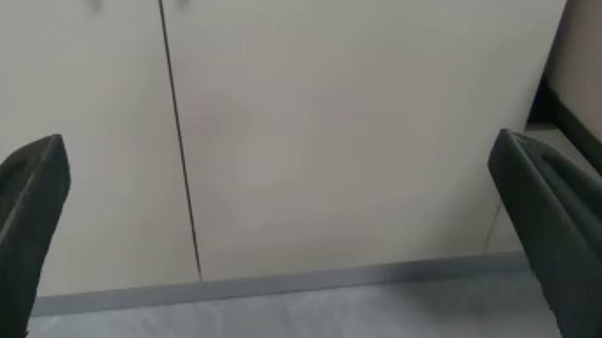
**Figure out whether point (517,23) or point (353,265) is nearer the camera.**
point (517,23)

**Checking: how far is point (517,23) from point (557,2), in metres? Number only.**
0.041

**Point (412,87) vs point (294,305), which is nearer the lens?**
point (412,87)

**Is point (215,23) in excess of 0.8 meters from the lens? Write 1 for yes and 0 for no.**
0

